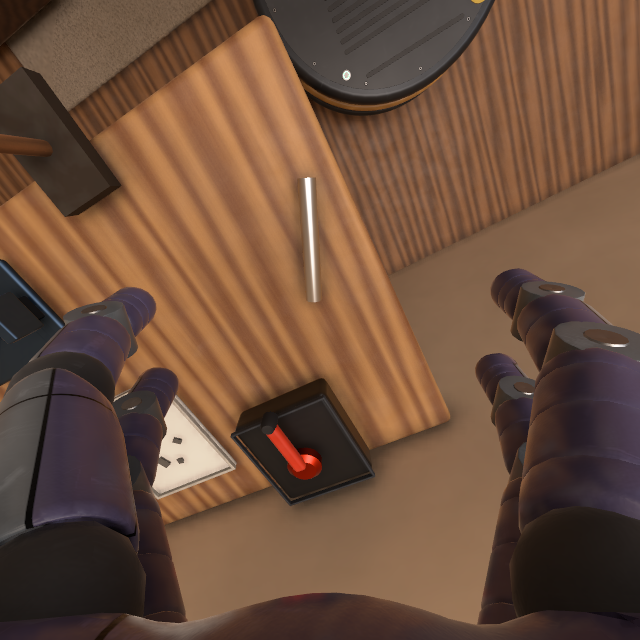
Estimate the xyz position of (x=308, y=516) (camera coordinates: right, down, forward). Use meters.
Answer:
(-0.019, 0.323, 0.508)

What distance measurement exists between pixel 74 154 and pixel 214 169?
142 millimetres

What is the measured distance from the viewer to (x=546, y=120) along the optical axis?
3.330 ft

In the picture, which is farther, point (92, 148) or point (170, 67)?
point (170, 67)

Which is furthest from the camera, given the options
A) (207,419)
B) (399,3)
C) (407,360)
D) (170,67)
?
(170,67)

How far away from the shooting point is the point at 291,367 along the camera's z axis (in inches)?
18.85

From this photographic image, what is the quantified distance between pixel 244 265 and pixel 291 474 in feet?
1.129

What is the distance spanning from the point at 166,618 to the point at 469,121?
4.278 feet

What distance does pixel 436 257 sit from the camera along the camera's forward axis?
1.152 meters

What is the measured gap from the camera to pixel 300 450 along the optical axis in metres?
0.461

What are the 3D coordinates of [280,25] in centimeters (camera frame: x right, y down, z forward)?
(-9.2, -68.9, 72.2)

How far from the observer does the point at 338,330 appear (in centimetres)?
45.1

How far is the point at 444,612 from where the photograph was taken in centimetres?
33.2

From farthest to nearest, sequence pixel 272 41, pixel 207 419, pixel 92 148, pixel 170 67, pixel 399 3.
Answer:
pixel 170 67 > pixel 399 3 > pixel 207 419 > pixel 92 148 > pixel 272 41

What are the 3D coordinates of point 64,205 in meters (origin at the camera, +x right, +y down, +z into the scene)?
(-0.291, -0.130, 0.351)

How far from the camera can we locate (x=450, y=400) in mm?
565

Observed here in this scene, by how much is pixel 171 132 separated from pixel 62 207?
0.151m

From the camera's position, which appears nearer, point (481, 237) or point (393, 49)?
point (393, 49)

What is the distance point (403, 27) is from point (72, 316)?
3.145ft

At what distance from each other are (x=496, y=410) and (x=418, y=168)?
1.133 meters

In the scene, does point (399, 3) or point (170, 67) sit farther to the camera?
point (170, 67)

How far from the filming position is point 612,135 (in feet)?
3.382

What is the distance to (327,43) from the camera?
73.5 cm
